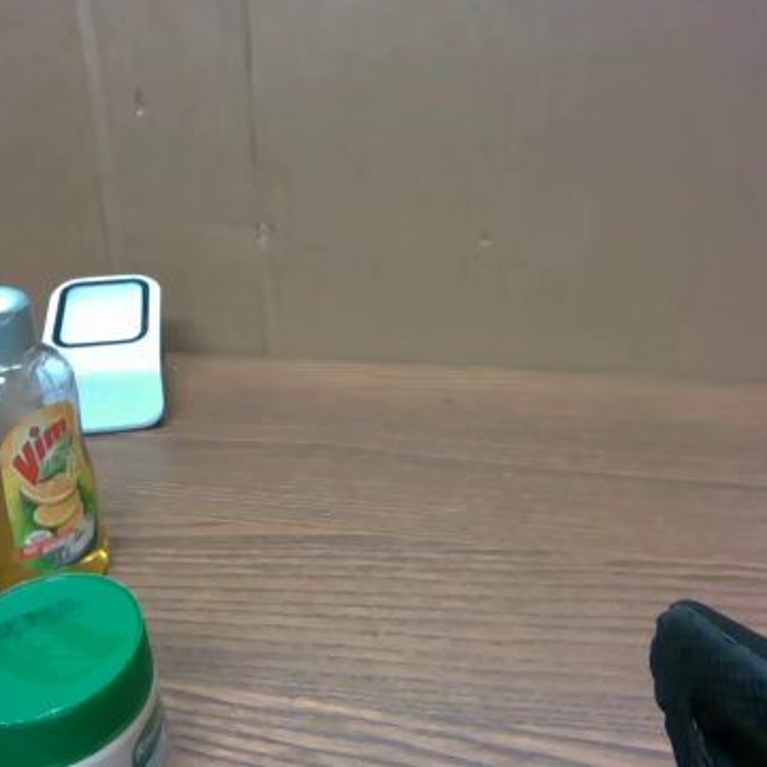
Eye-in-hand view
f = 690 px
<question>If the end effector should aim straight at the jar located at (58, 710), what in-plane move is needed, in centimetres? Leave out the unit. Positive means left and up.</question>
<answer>+8.1, -10.6</answer>
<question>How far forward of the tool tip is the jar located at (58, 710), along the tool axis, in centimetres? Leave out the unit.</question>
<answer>7.5</answer>
